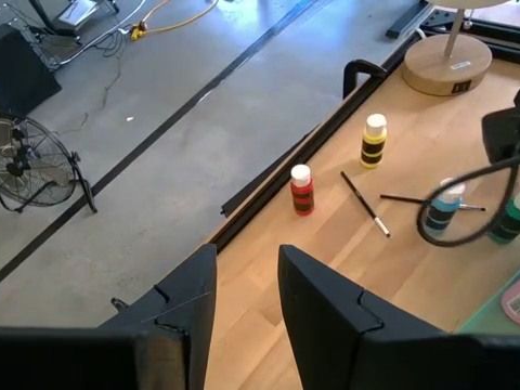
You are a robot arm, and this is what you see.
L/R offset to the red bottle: right 120 millimetres
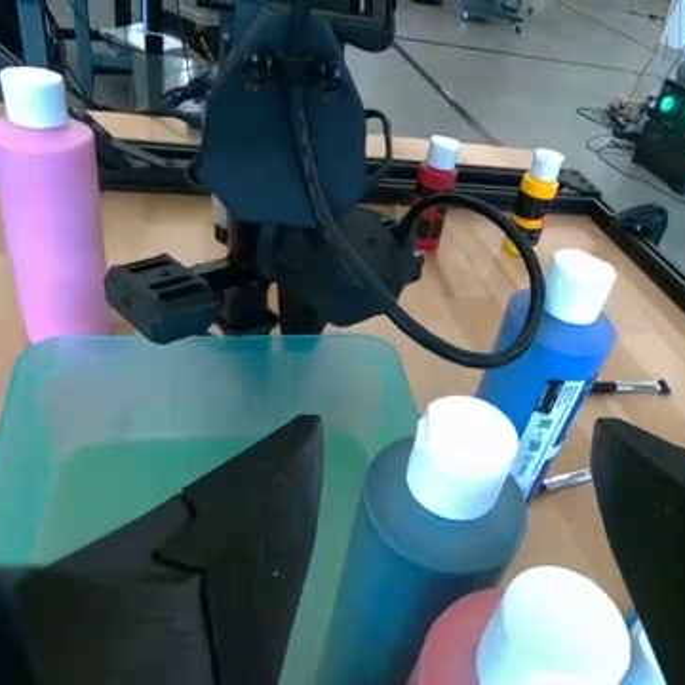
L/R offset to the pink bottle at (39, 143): left 193 millimetres
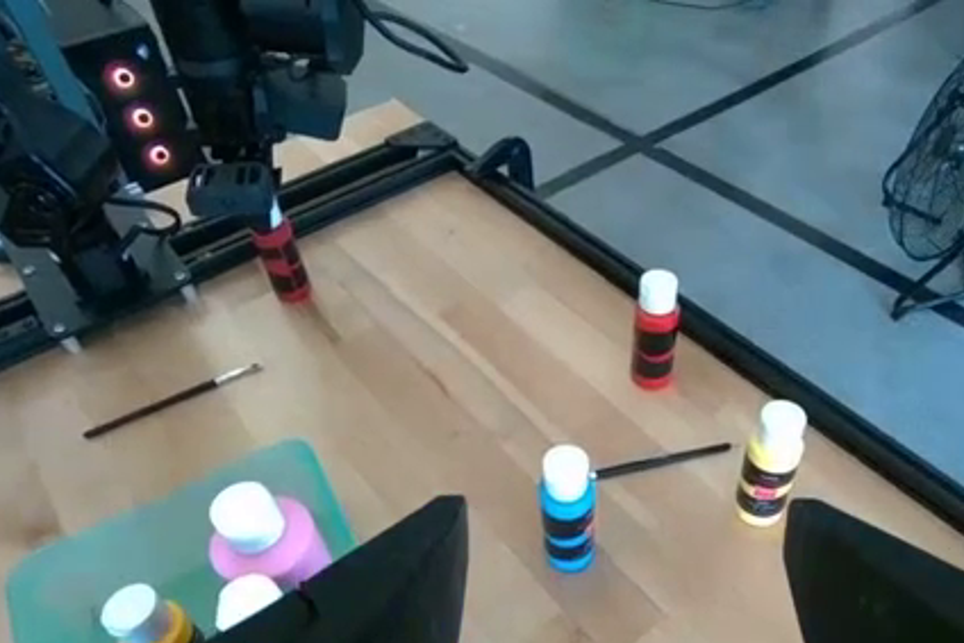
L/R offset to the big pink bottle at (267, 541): left 148 millimetres
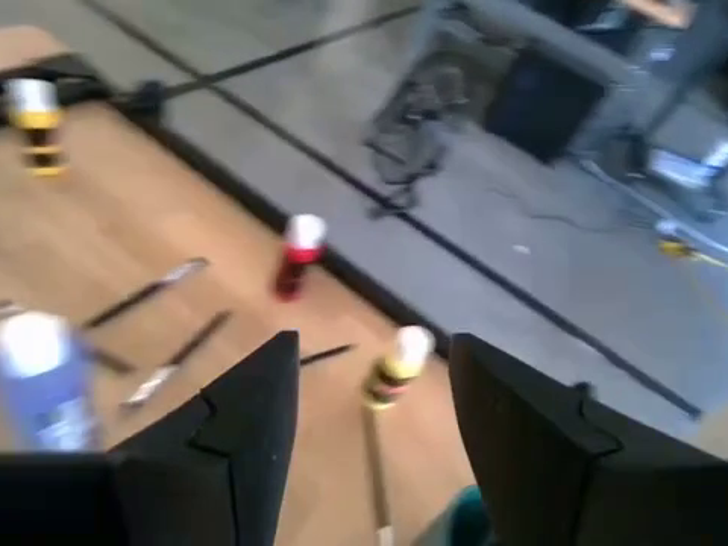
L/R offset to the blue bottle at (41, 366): left 165 millimetres
